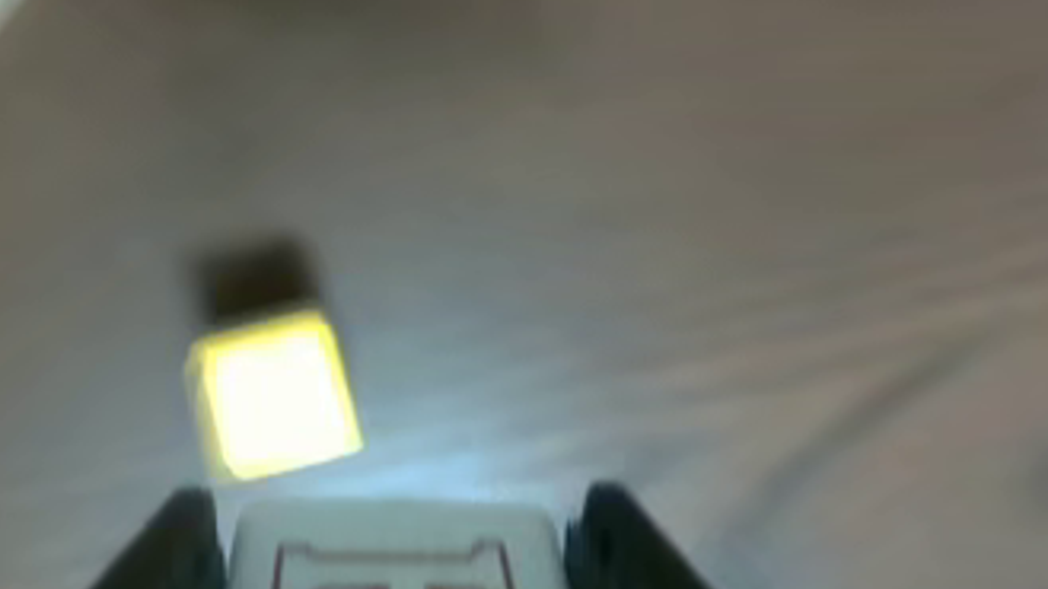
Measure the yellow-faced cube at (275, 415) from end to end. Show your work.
Real span: about 3.4 cm
Opposite edges: (253, 323), (289, 469)
Span in pixels = sqrt((289 - 253)^2 + (469 - 323)^2) = 150 px
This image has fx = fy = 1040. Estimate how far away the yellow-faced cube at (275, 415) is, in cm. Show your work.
Depth = focal length * real span / span in pixels = 1040 * 3.4 / 150 = 23.6 cm
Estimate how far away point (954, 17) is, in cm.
27.0
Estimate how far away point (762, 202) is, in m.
0.268
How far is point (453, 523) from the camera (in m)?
0.091
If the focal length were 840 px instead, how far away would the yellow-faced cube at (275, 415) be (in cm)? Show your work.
Depth = focal length * real span / span in pixels = 840 * 3.4 / 150 = 19.0 cm
